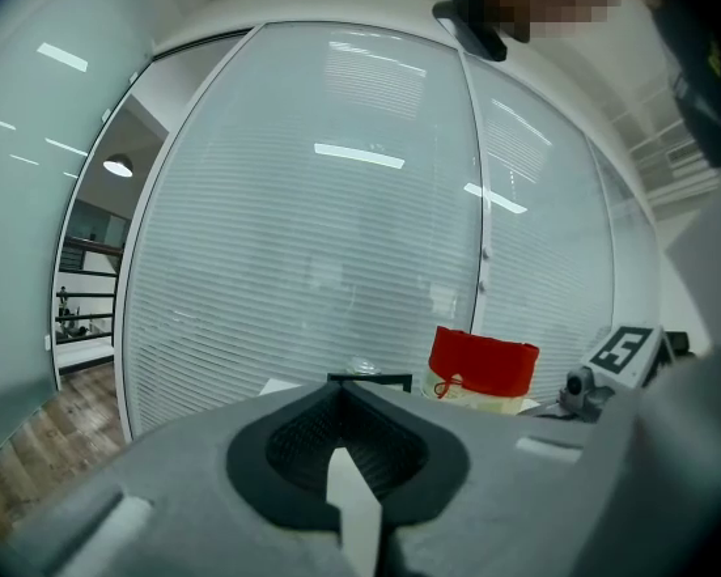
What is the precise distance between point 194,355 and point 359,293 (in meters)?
0.49

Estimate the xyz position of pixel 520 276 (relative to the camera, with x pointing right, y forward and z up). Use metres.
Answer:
(0.517, 0.549, 0.038)

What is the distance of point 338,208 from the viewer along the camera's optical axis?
48.9 centimetres

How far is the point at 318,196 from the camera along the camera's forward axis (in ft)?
1.58

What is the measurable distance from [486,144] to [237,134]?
0.84 m

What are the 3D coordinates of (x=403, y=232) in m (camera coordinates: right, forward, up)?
(0.115, 0.508, 0.149)

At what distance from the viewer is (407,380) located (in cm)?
32.0

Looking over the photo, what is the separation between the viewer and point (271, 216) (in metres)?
0.47

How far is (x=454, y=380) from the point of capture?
0.863 feet

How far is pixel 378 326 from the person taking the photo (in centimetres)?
48.9

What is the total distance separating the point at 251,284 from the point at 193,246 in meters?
0.22

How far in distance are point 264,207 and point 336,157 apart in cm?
24.5

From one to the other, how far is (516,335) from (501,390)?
43.8 cm

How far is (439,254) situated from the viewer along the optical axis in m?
0.52

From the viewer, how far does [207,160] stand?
0.44 m

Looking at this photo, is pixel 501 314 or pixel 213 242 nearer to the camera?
pixel 213 242

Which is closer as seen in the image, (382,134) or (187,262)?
(187,262)

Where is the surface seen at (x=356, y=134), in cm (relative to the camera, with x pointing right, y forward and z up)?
(-0.5, 50.4, 46.4)

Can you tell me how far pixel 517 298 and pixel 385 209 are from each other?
49.8 centimetres

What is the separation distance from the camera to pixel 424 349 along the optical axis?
1.643 ft
